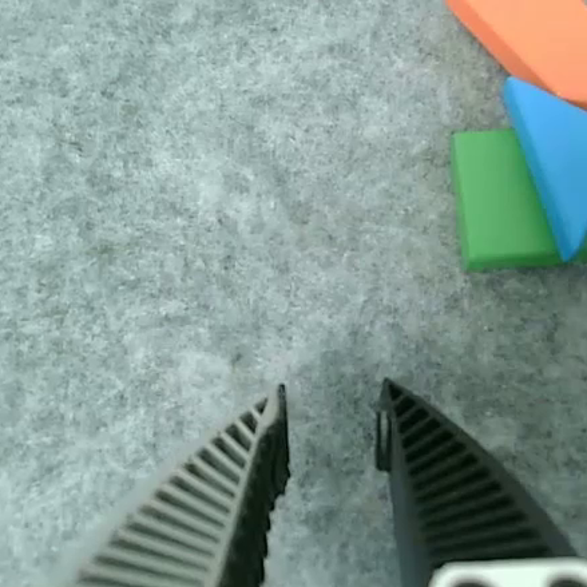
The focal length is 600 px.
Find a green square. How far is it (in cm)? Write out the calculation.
Location: (495, 199)
Edges: (499, 129), (512, 266)
Size in the image = √((512 - 499)² + (266 - 129)²) = 138 px
Physical size ≈ 3.4 cm
Distance from the camera = focal length × physical size / size in the image = 600 × 3.4 / 138 = 14.8 cm
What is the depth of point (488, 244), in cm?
14.1
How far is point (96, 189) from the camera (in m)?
0.162
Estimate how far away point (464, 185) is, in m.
0.144
